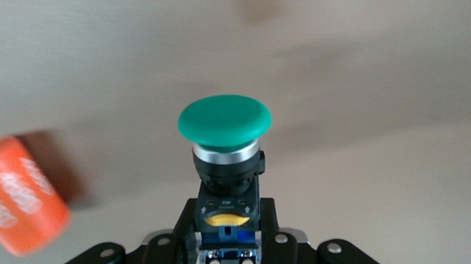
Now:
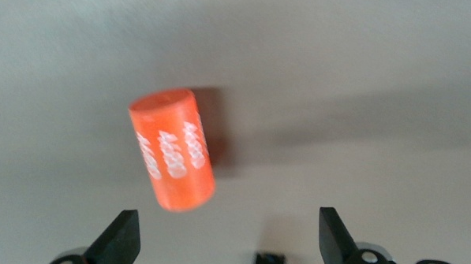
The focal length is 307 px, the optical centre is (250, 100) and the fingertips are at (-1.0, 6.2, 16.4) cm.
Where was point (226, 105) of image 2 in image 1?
[56, 145]
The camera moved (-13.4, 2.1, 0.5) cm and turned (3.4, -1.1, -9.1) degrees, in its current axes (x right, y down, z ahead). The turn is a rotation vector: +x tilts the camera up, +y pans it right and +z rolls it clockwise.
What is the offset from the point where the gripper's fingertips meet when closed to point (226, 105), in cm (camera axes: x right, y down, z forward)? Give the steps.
In image 1: (56, 145)
Lens distortion: small
With the camera's turn undone = (56, 145) rotated by (-3.4, 1.1, 9.1) degrees = (57, 132)
Shift in x = 57 - 226 = -169 px
Pixels from centre = 57 - 250 = -193 px
Depth = (focal length · move right - pixels from centre · move ahead) / shift = (307 · (-13.4) - (-193) · 0.5) / (-169) = (-4113.8 - (-96.5)) / (-169) = -4017.3 / (-169) = 23.8 cm
Right of the camera = (x - centre x) · depth / focal length = (226 - 250) · 23.8 / 307 = -1.9 cm
Down from the camera = (y - centre y) · depth / focal length = (105 - 100) · 23.8 / 307 = 0.4 cm
Offset = (right, down, depth) - fingertips = (-1.9, 0.4, 23.8) - (-1.0, 6.2, 16.4) = (-0.9, -5.8, 7.4) cm
Would closing now pinch that exact spot? no
